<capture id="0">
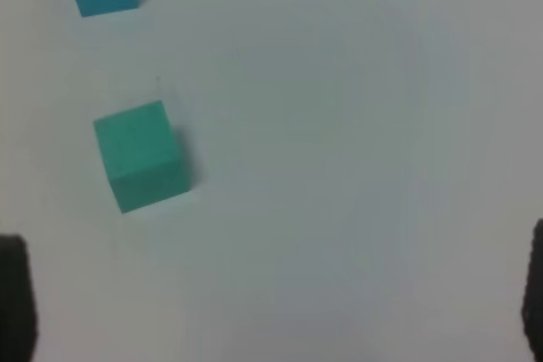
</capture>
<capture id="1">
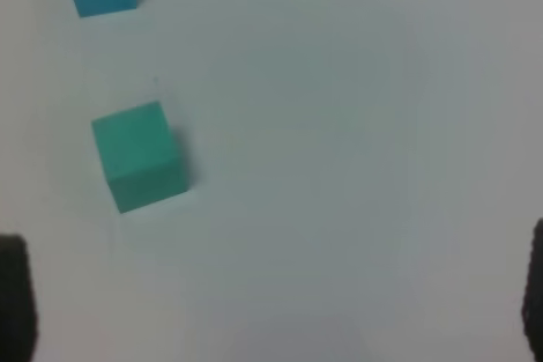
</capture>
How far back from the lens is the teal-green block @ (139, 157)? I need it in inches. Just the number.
13.7
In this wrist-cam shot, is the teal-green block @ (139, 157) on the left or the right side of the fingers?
left
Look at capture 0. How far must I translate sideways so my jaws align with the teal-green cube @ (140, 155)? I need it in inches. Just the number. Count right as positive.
-2.0
